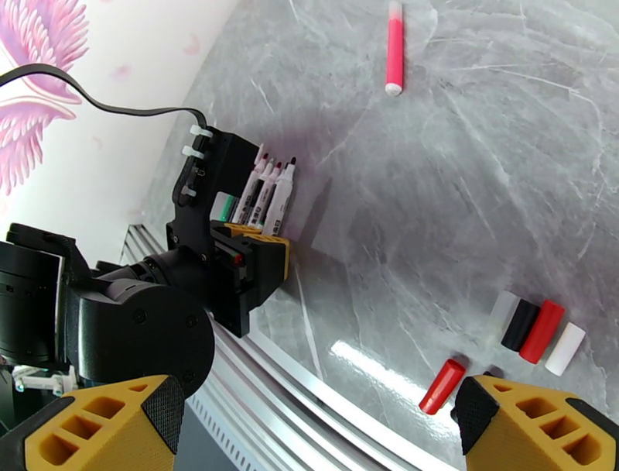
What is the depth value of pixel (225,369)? 349 millimetres
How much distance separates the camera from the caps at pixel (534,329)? 157 millimetres
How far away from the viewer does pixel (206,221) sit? 222 millimetres
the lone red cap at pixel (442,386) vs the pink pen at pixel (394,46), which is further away the pink pen
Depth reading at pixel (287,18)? 437 millimetres
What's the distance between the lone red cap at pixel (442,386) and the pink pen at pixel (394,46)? 294 millimetres
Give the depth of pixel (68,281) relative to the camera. 148 millimetres
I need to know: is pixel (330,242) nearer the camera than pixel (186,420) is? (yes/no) yes
